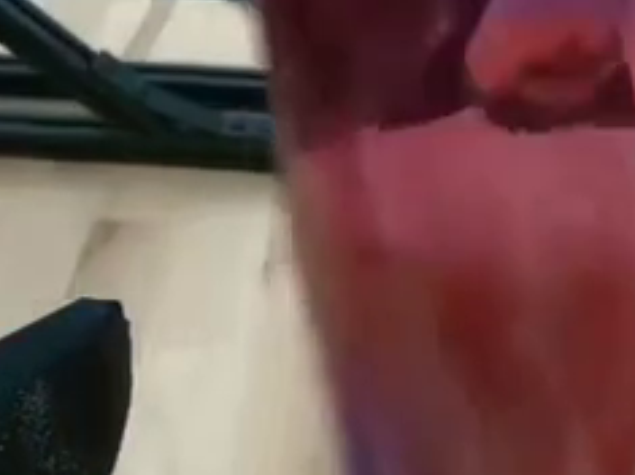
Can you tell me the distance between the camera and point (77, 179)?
1.636ft

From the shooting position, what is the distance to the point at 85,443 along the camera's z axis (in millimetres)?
95

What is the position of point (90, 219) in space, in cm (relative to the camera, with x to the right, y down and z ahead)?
(-11.9, -1.0, 47.6)

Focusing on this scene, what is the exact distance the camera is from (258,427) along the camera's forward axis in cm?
38.4

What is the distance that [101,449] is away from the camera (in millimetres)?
100

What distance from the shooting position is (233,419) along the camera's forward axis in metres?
0.39

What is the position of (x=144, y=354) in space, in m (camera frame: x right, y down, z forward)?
(-0.078, 0.053, 0.413)

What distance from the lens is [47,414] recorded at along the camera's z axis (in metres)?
0.09

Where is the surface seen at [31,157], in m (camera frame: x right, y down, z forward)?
(-0.162, -0.046, 0.510)

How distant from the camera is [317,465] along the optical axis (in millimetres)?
372

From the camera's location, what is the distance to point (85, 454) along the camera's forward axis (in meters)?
0.10

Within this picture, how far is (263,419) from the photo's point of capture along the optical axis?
387mm
